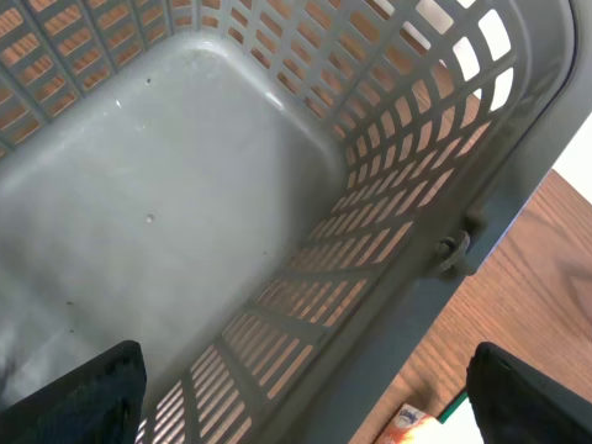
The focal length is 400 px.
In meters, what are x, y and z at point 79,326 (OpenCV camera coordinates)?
(-0.178, 0.086, 0.331)

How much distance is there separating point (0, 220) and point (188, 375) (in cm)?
20.0

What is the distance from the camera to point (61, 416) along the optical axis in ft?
0.217

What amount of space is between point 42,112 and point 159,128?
0.093m

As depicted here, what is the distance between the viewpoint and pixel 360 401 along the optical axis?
0.396 ft

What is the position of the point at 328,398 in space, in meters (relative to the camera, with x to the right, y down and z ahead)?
(0.010, 0.054, 0.121)

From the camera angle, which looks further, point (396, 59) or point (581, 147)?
point (581, 147)

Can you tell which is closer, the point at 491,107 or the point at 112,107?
the point at 491,107

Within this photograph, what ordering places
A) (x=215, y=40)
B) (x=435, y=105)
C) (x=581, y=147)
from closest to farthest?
1. (x=435, y=105)
2. (x=215, y=40)
3. (x=581, y=147)

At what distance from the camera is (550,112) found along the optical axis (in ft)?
0.521

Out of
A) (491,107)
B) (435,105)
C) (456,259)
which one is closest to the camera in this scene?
(456,259)

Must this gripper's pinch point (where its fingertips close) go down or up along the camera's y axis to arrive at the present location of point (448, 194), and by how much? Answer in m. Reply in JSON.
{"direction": "up", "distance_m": 0.045}

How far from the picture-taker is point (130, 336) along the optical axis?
0.339 metres

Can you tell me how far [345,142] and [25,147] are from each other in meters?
0.284

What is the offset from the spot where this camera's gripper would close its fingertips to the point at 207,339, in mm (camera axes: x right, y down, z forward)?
(-78, 70, 258)

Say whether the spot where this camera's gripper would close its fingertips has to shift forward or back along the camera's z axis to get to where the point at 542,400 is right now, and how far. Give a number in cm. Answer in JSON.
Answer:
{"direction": "back", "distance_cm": 2.8}

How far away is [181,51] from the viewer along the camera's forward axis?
1.301 feet

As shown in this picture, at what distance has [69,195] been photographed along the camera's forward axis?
348 mm

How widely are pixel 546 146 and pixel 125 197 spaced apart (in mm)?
324

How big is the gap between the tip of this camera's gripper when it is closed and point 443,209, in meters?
0.087

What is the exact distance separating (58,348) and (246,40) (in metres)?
0.318

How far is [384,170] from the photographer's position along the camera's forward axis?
1.062 feet

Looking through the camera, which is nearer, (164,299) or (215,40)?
(164,299)

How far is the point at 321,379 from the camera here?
124mm

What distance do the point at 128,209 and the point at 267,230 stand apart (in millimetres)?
125

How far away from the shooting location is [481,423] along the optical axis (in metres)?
0.089

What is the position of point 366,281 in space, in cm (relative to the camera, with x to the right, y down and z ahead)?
(2.6, 2.2, 14.6)
